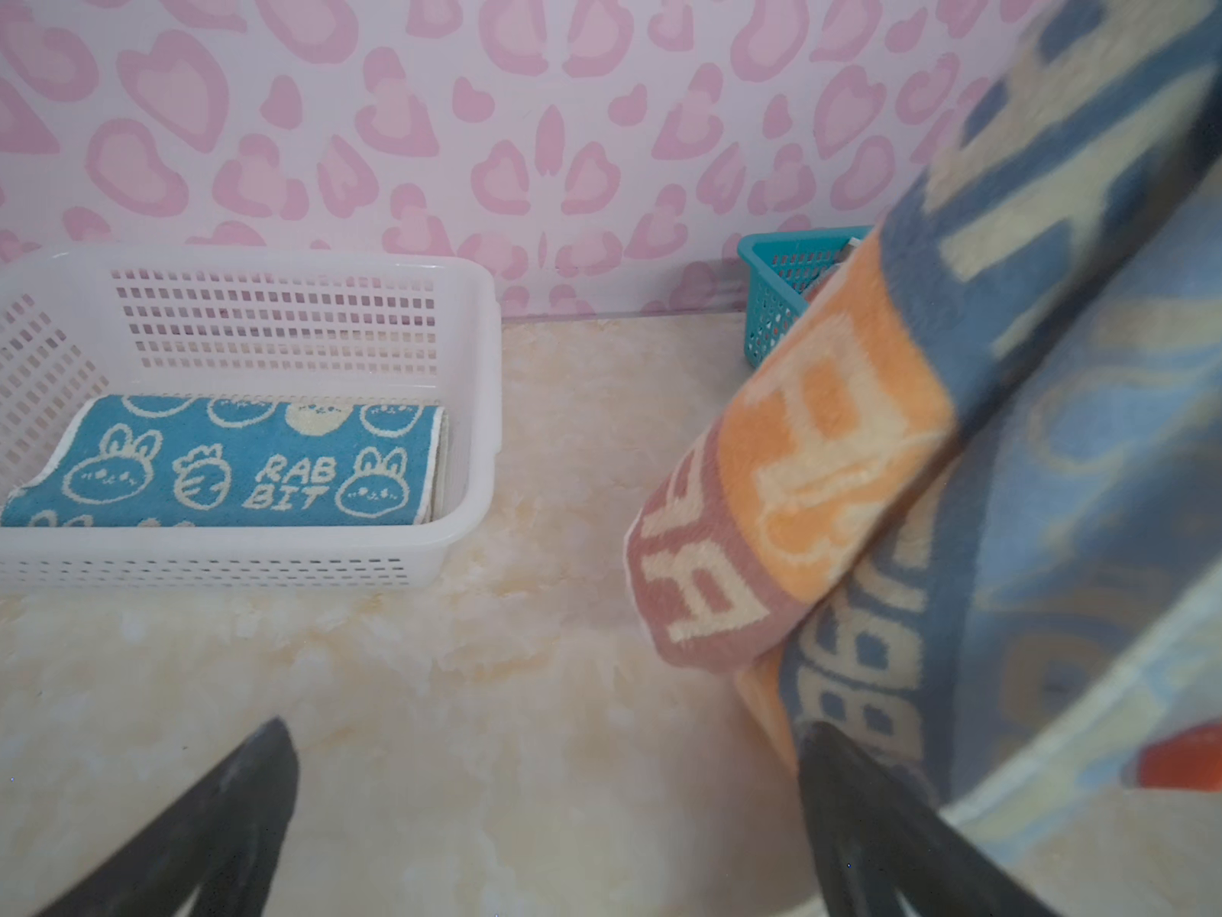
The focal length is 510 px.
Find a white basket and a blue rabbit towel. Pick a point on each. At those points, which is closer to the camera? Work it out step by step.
White basket: at (130, 319), depth: about 41.5 cm
Blue rabbit towel: at (156, 460), depth: about 36.5 cm
Depths: 36.5 < 41.5
Closer to the camera: blue rabbit towel
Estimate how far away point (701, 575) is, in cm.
17.1
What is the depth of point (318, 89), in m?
0.420
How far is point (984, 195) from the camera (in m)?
0.105
